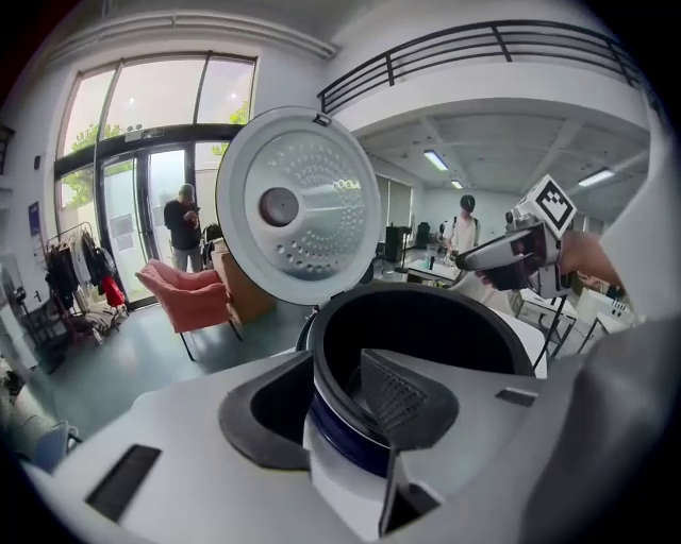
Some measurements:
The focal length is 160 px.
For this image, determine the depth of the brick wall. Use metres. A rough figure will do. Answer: not in frame
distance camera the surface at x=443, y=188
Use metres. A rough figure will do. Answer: about 4.5 metres
